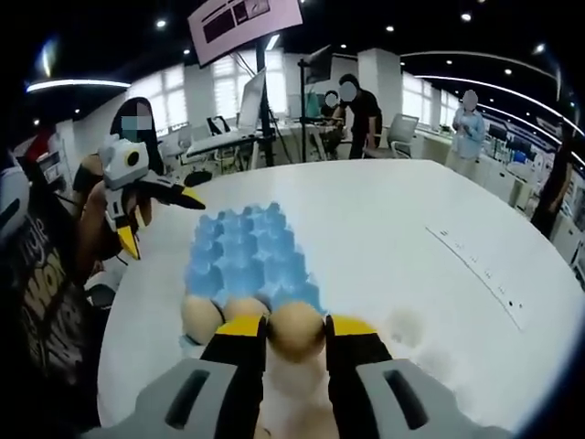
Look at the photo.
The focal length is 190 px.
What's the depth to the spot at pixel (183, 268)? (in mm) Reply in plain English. The z-distance from the camera to the spot at pixel (183, 268) is 251 millimetres.
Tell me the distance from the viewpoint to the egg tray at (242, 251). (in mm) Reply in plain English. Along the camera's viewing axis, the egg tray at (242, 251) is 242 millimetres out.
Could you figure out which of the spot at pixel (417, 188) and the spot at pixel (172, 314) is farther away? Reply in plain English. Between the spot at pixel (172, 314) and the spot at pixel (417, 188), the one that lies farther from the camera is the spot at pixel (417, 188).
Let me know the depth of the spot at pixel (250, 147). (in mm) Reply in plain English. The z-distance from the camera to the spot at pixel (250, 147) is 2047 millimetres.
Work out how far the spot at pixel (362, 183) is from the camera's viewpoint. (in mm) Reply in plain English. The distance between the camera and the spot at pixel (362, 183) comes out to 493 millimetres.
